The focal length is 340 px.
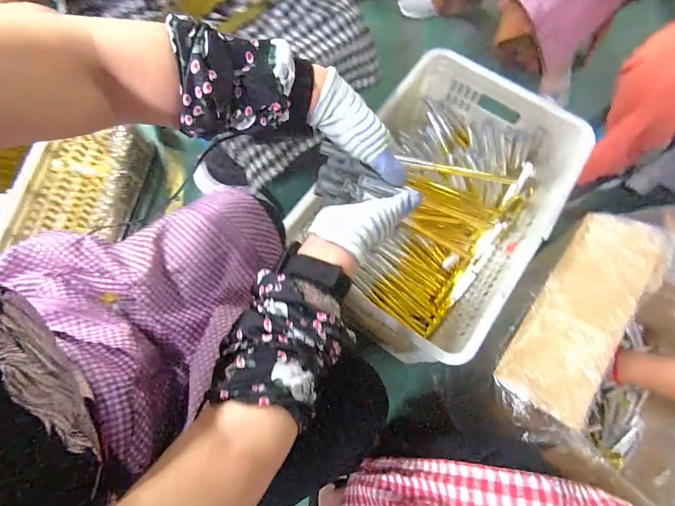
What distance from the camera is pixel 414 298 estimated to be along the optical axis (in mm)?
749

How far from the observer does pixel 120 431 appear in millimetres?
332

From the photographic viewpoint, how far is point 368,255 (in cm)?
70.7

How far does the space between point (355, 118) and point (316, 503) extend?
2.167ft

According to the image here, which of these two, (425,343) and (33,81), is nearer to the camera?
(33,81)

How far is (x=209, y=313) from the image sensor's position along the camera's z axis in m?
0.422

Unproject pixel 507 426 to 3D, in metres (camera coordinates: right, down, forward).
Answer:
(0.311, 0.318, 0.624)

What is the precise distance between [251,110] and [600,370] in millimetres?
574

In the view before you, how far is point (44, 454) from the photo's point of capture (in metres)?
0.265

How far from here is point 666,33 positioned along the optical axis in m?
0.555

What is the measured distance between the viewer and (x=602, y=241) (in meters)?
0.581

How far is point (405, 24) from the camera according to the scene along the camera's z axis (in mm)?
1020

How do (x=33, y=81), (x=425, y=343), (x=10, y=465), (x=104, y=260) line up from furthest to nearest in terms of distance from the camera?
1. (x=425, y=343)
2. (x=104, y=260)
3. (x=10, y=465)
4. (x=33, y=81)

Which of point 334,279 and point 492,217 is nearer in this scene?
point 334,279

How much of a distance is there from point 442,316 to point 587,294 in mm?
272

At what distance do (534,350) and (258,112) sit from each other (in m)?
0.516

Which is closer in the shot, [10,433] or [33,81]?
[33,81]

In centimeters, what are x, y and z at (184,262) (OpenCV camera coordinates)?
(-18.1, 1.1, 40.3)

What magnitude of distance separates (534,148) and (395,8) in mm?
624

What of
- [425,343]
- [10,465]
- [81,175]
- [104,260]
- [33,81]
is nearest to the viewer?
[33,81]

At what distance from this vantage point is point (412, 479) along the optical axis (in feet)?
1.451

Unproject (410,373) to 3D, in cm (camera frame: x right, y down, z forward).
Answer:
(16.2, 26.8, 75.6)

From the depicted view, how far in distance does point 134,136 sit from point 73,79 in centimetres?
68.5
